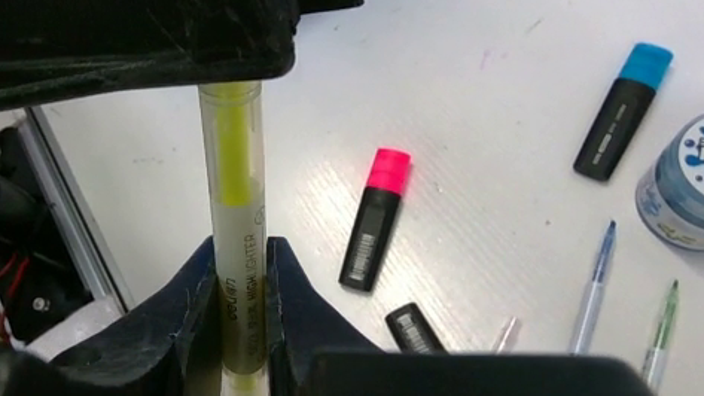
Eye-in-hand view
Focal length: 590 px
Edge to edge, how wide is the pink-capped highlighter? ~2.5 centimeters
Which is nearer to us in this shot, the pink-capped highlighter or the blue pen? The blue pen
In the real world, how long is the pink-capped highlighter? ~10.3 centimeters
